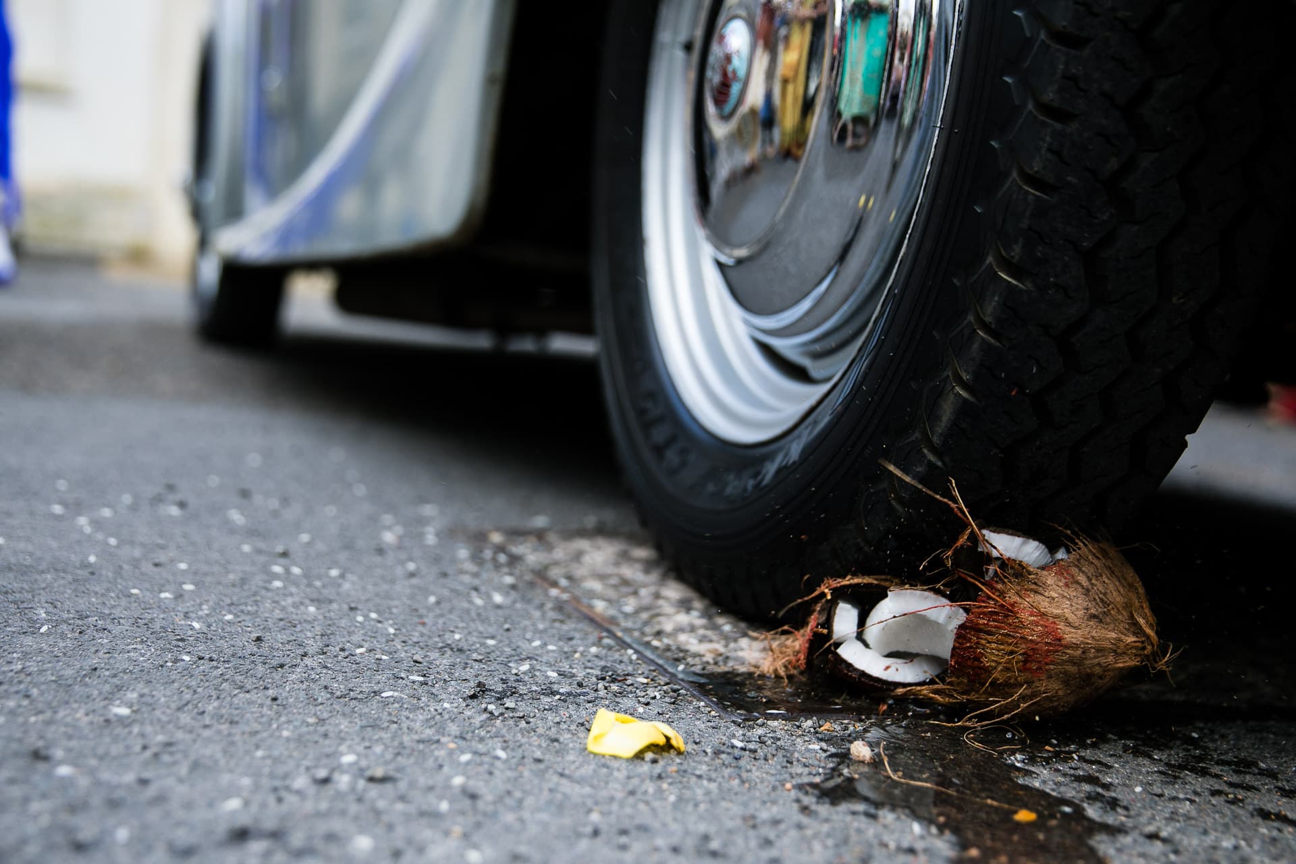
Input: Give the depth of the white coconut flesh located at [898, 636] relative to the camera. (in cm) Number only.
Output: 87.2
Input: The brown coconut husk located at [1015, 626] — depth in cm? Number only.
Output: 83.4
Input: What is the length of the black tire located at [215, 277] at its widest or tallest, whichever is longer in cm? Number only.
Output: 48.7
Input: Estimate depth: the yellow flower petal located at [628, 735]. (in cm) Number only.
Output: 79.3
